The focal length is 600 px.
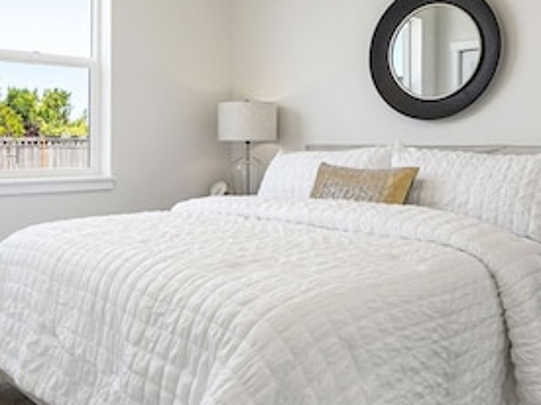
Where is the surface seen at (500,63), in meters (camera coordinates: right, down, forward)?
(1.13, -0.71, 3.15)

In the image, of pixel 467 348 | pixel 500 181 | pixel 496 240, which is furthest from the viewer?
pixel 500 181

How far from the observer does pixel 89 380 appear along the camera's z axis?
5.67 ft

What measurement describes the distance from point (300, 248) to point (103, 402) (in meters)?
0.77

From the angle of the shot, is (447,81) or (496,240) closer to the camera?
(496,240)

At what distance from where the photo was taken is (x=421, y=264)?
1.84 m

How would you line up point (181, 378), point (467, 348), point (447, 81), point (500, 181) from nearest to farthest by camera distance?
point (181, 378)
point (467, 348)
point (500, 181)
point (447, 81)

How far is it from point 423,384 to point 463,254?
533 millimetres

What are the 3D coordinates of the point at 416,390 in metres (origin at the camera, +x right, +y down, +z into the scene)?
(0.34, 0.46, 1.60)

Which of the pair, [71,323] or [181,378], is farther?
[71,323]

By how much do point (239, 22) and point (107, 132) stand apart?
1354 mm

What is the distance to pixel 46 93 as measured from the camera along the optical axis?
3.38 m

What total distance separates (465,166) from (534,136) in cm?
58

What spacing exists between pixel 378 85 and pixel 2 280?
7.65 feet

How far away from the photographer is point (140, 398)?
1547 millimetres

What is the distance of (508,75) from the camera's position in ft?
10.3

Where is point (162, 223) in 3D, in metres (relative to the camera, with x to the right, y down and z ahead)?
(-0.45, 0.08, 2.42)

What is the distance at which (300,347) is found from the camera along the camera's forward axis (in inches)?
52.8

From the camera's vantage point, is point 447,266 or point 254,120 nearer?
point 447,266

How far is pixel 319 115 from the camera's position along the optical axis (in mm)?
3868

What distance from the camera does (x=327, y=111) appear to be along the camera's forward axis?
12.6 ft

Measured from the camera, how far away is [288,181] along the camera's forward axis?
3.18 metres

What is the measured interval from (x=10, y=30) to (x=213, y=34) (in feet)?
4.87
